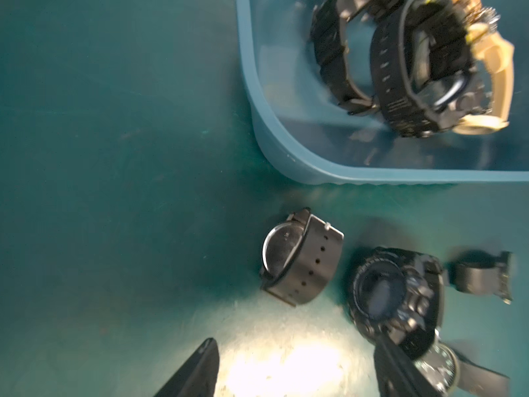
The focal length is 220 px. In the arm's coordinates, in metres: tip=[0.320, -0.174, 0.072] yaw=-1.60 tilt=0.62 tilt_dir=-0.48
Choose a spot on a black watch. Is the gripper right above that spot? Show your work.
Black watch: pixel (300, 258)
Where the gripper would land: (272, 294)
Gap right in the picture ≈ 0.004 m
Gap up in the picture ≈ 0.028 m
Picture right, in the arm's axes = (cos(yaw), sin(yaw)) = (cos(-1.60), sin(-1.60)) = (-0.029, -1.000)
Picture up, in the arm's axes = (-sin(yaw), cos(yaw)) = (1.000, -0.029)
Move = gap right * picture right + gap up * picture up = 0.004 * (-0.029, -1.000) + 0.028 * (1.000, -0.029) = (0.028, -0.005) m
Goal = tip + move = (0.320, -0.174) + (0.028, -0.005) = (0.348, -0.179) m
Distance to move = sqrt(0.028^2 + (-0.005)^2) = 0.028 m
Lined up (within 0.02 m)? 0.028 >= 0.02, so no
